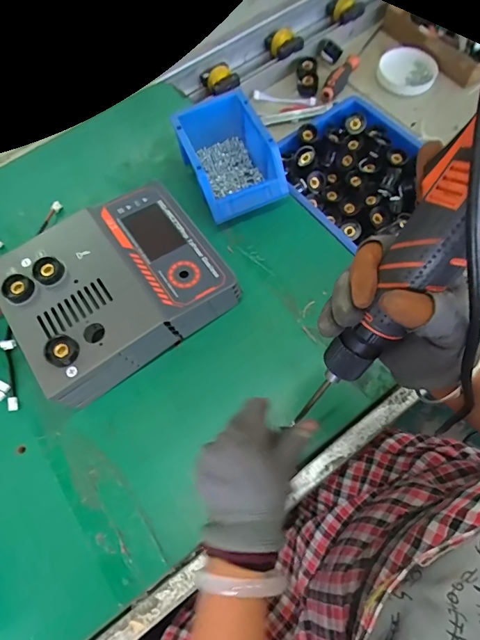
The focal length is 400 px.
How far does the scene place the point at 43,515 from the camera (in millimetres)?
414

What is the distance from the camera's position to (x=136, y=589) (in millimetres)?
382

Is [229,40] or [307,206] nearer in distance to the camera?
[307,206]

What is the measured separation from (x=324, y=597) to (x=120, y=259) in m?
0.406

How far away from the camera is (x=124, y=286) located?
425mm

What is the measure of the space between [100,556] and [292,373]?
0.267 m

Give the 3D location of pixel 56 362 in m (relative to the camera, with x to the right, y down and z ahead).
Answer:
(-0.181, 0.041, 0.394)

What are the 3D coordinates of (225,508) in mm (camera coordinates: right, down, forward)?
(-10, 138, 292)

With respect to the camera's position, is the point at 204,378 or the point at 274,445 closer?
the point at 274,445

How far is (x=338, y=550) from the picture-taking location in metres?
0.424

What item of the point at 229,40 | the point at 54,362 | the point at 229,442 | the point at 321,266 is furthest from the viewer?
the point at 229,40

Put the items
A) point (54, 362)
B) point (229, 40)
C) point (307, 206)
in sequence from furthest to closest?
point (229, 40)
point (307, 206)
point (54, 362)

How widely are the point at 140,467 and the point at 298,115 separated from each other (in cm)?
60.8

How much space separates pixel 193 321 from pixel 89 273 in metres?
0.125

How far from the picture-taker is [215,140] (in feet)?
1.892

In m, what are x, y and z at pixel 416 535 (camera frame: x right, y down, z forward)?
(0.133, 0.163, 0.303)

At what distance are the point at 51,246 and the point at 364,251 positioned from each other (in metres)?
0.356

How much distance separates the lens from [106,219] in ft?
1.520

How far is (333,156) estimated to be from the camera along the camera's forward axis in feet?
1.904

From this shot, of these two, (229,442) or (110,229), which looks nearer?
(229,442)

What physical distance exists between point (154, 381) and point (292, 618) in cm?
32.2

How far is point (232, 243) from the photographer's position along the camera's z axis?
1.699 feet

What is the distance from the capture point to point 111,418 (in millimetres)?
452
